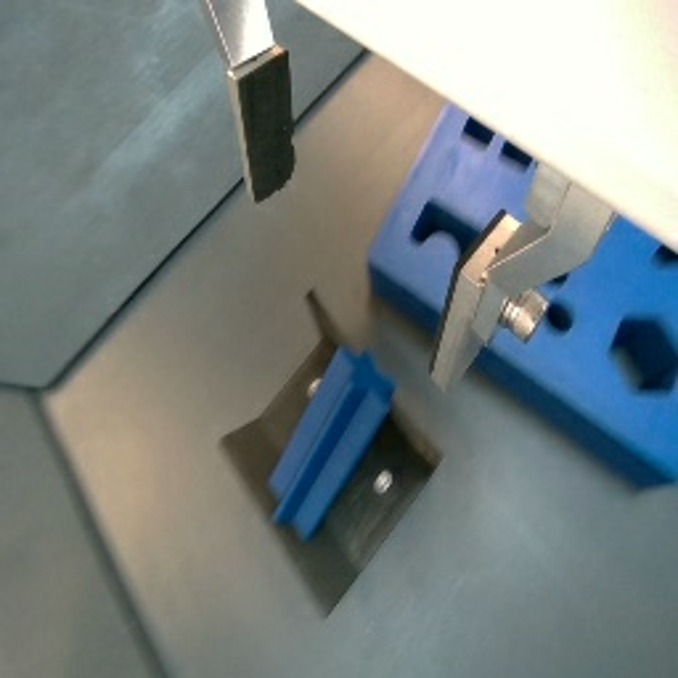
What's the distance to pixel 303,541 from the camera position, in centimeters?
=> It's about 28.8 cm away.
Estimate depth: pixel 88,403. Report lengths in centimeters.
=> The camera is 37.1 cm from pixel 88,403.
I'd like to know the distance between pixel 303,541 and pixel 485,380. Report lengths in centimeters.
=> Roughly 16.7 cm in a straight line.
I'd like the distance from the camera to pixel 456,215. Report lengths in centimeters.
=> Pixel 456,215 sits about 31.1 cm away.
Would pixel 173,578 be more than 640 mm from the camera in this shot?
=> No
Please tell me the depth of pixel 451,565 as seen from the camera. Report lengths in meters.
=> Looks like 0.296 m.
